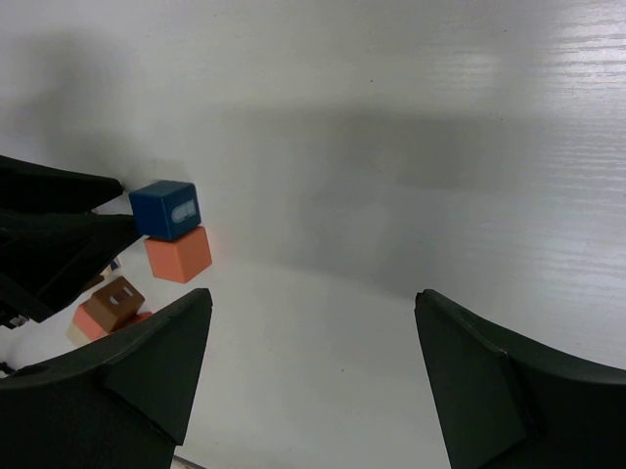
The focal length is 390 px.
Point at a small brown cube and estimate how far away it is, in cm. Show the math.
Pixel: (118, 300)
Endpoints: (100, 289), (129, 319)
Span in the image = √((129 - 100)² + (319 - 289)²) = 42 px
Physical span ≈ 3.4 cm
Distance = focal length · physical span / span in the image = 390 · 3.4 / 42 = 31.6 cm
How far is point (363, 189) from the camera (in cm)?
20.7
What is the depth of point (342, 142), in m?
0.201
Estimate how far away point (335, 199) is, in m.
0.217
